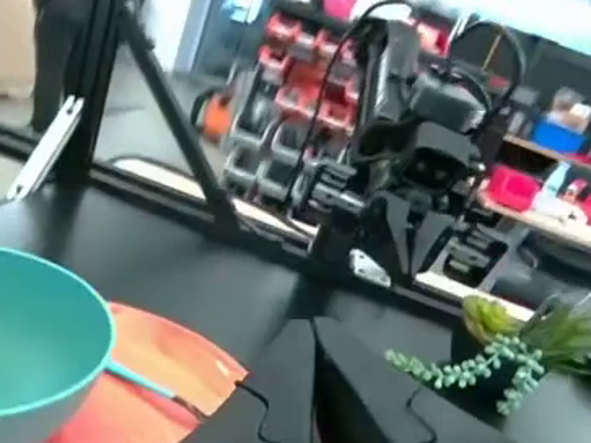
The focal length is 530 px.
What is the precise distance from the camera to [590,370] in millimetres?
680

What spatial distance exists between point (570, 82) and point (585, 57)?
8.12 inches

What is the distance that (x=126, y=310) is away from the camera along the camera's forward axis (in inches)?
16.08

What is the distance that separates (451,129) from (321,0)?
1668 mm

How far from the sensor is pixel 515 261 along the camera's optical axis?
9.888 feet

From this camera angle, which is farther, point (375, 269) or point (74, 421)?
point (375, 269)

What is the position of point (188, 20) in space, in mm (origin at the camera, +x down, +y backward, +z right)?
(-1585, -4130, -855)

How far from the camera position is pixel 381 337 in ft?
1.90

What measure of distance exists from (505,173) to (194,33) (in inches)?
112.79

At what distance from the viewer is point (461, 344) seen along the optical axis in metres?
0.55

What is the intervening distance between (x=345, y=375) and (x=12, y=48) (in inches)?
143.98

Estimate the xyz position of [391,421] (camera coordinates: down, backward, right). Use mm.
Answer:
(24, -62, 12)

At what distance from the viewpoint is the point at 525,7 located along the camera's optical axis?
13.693 ft

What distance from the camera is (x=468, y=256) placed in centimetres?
48.3

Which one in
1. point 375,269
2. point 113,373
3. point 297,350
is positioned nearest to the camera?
point 297,350

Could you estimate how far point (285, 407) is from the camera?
0.212 ft

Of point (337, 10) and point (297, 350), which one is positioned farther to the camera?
point (337, 10)

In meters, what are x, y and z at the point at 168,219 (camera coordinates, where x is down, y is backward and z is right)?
(-0.003, -0.674, -0.168)

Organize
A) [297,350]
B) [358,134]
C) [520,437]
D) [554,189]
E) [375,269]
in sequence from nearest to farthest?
[297,350] → [520,437] → [358,134] → [375,269] → [554,189]

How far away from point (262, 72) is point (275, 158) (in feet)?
1.16

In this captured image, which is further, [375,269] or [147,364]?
[375,269]

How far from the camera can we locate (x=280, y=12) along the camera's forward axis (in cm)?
200.4

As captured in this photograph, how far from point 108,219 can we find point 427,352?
0.40 meters
